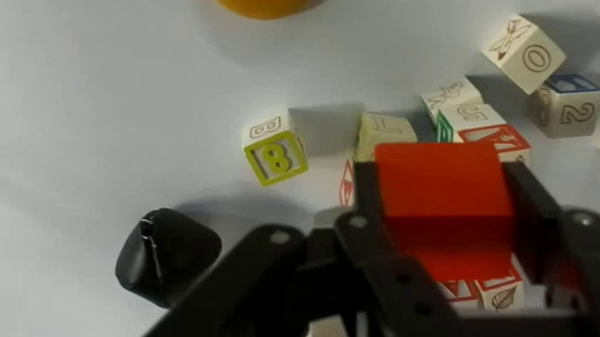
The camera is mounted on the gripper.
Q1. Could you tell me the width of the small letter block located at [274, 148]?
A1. 3 centimetres

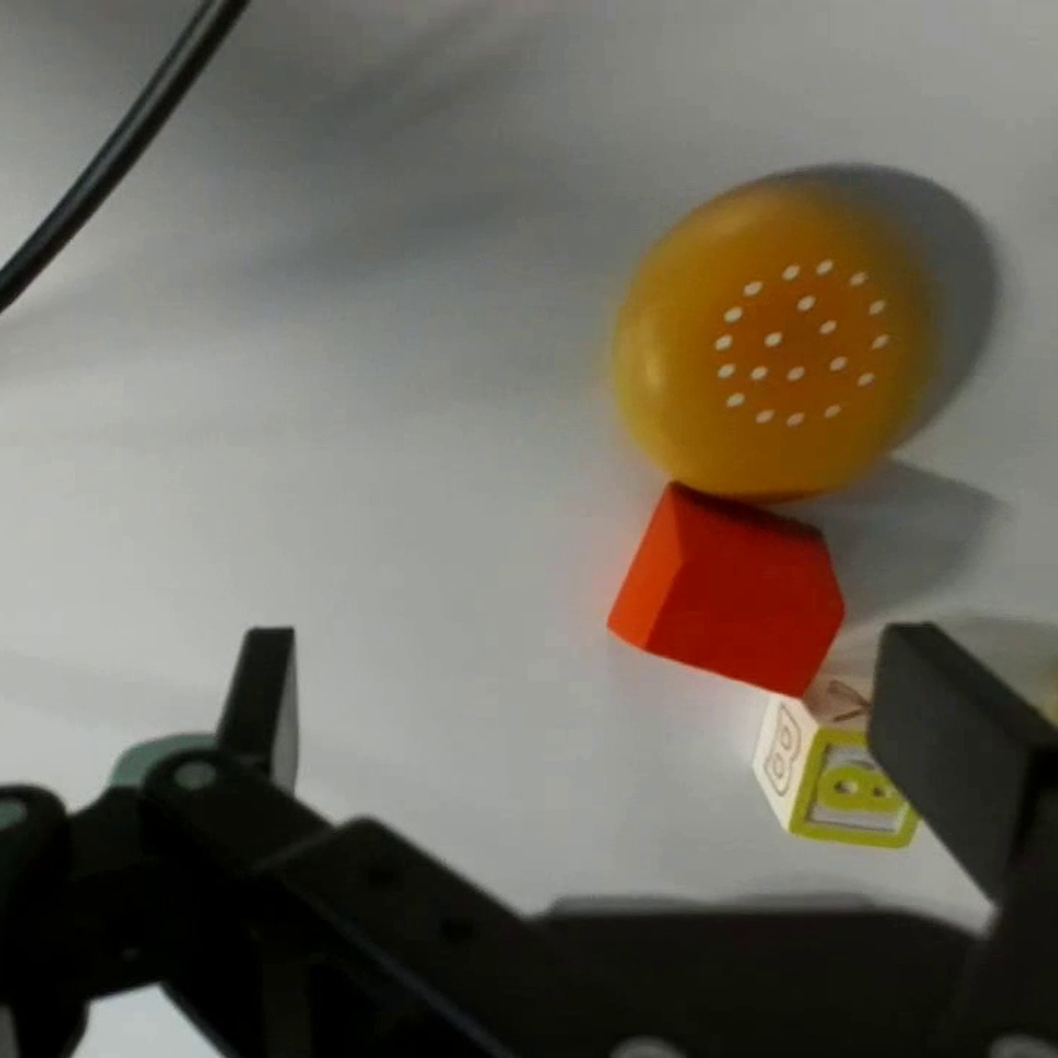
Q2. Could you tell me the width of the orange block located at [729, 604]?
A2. 5 centimetres

